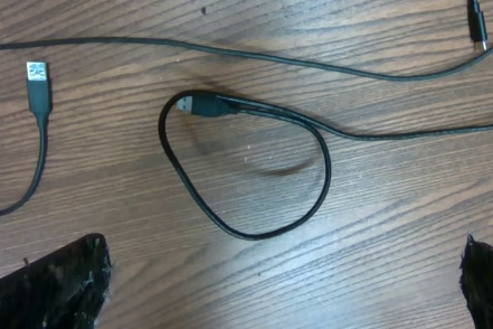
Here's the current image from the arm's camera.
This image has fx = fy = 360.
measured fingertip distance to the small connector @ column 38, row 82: 26.2 centimetres
